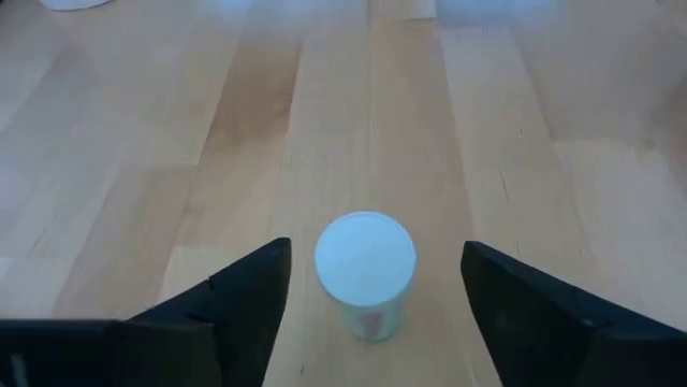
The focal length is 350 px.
camera depth of the small medicine bottle at pixel x=366, y=261 (millimeters):
89
the spot at pixel x=444, y=360 depth from viewpoint (millimeters):
130
the spot at pixel x=544, y=362 depth (millimeters):
68
the spot at pixel x=550, y=206 distance from lens (millimeters):
159
the spot at pixel x=203, y=212 depth (from camera) (millimeters):
176
the spot at pixel x=424, y=154 range from camera (millimeters):
182
the spot at pixel x=396, y=133 depth (millimeters):
191
